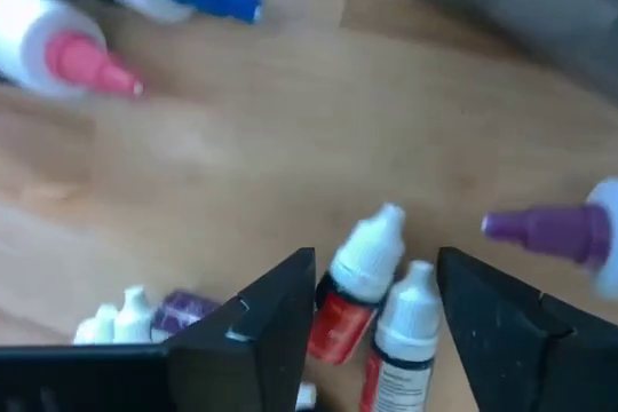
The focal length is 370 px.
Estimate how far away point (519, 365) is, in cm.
7.1
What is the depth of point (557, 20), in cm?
9.8
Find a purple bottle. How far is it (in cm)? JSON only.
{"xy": [184, 307], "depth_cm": 12.0}
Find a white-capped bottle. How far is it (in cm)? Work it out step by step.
Position in the image: (398, 375)
Endpoints: (375, 333), (436, 344)
Size in the image = √((436 - 375)² + (344 - 333)²) = 62 px
Actual size ≈ 1.7 cm
Depth = focal length · actual size / size in the image = 370 · 1.7 / 62 = 10.1 cm
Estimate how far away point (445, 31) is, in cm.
10.4
